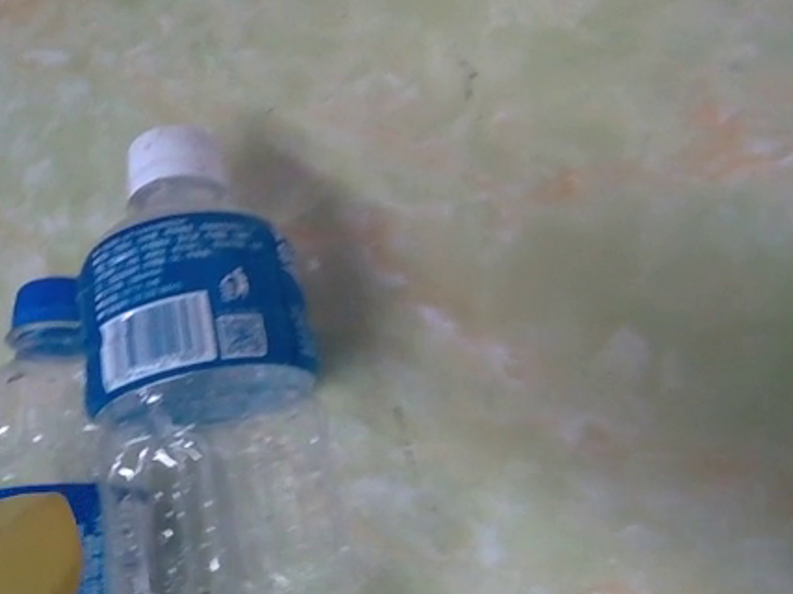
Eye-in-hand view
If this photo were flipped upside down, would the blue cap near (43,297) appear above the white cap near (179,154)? yes
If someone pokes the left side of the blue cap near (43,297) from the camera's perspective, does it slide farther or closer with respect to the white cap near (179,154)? closer
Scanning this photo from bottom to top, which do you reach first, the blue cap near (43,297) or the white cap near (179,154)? the blue cap
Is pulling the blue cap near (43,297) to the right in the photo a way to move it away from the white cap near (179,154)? no
